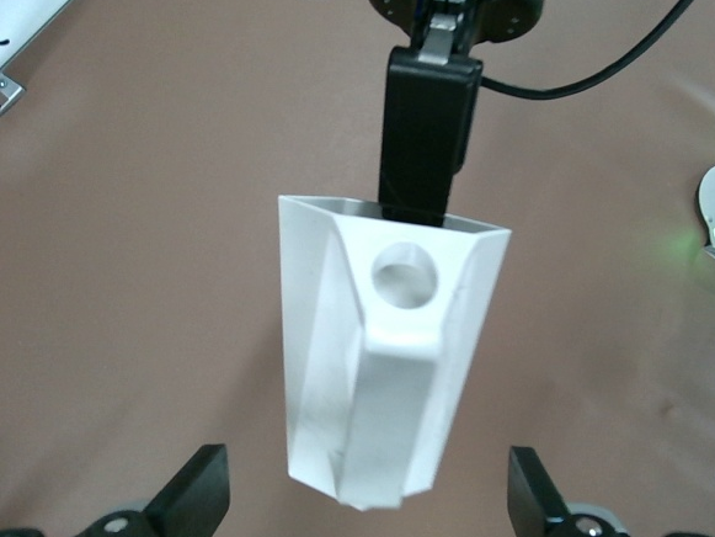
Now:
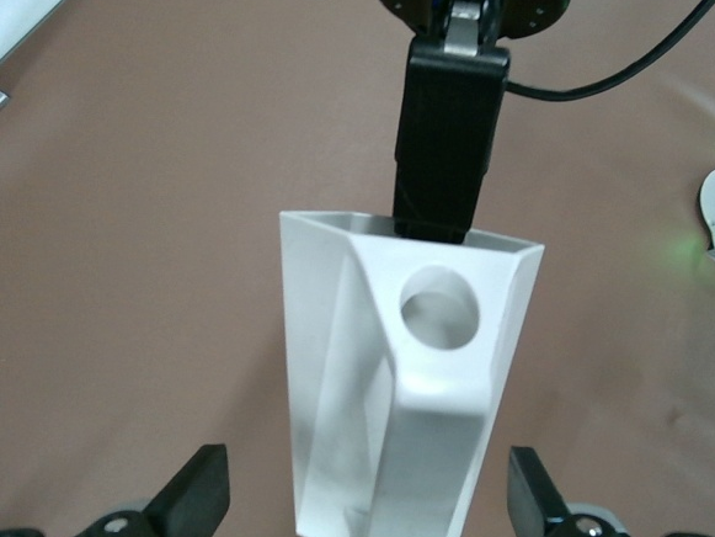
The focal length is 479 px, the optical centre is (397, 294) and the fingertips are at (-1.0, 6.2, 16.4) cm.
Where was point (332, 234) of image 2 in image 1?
[320, 214]
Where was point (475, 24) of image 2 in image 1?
[450, 34]
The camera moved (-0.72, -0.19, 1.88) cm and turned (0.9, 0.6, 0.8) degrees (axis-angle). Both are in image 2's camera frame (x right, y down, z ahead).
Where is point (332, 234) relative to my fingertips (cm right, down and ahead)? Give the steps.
Same point in image 1: (320, 214)
Lens distortion: small, but the parallax is too slight for a reliable depth
Estimated depth ≈ 16.6 cm
Right of the camera = (x - centre x) × depth / focal length = (332 - 397) × 16.6 / 479 = -2.3 cm
Down from the camera = (y - centre y) × depth / focal length = (234 - 294) × 16.6 / 479 = -2.1 cm
Offset = (right, down, depth) - fingertips = (-2.3, -2.1, 16.6) - (-1.0, 6.2, 16.4) = (-1.3, -8.3, 0.2) cm
Between the fingers? no
